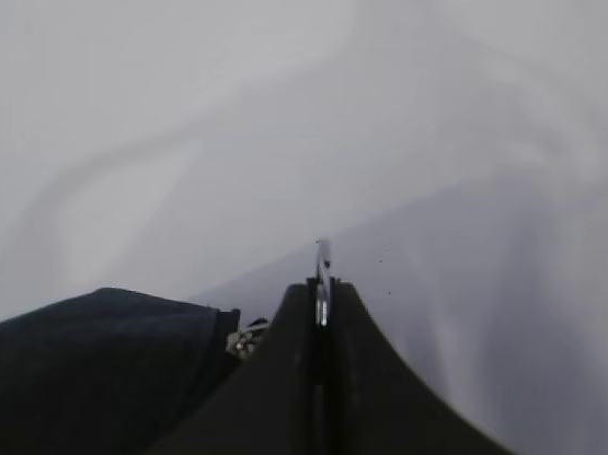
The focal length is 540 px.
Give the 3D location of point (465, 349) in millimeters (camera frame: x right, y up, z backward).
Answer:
(79, -60, -264)

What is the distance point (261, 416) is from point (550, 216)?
0.813 feet

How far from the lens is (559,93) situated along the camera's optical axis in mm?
299

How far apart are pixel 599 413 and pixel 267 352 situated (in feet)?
0.744

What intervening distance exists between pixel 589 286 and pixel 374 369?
0.740 feet

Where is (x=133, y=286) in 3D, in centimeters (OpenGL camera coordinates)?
(-8.9, -3.0, -28.7)

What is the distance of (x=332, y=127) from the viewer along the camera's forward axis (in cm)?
30.4

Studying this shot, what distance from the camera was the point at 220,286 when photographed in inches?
11.11

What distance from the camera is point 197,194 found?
0.978ft

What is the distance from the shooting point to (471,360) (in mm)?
263

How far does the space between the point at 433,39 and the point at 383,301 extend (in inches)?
6.30

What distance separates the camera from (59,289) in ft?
0.946

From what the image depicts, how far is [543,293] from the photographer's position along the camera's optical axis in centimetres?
26.7

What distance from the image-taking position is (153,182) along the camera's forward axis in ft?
0.993

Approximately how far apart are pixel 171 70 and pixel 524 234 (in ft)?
0.730

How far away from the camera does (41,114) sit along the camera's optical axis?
0.322 meters

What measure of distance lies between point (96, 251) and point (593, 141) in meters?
0.275

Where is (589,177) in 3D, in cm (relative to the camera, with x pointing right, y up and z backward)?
(15.3, 2.7, -28.3)
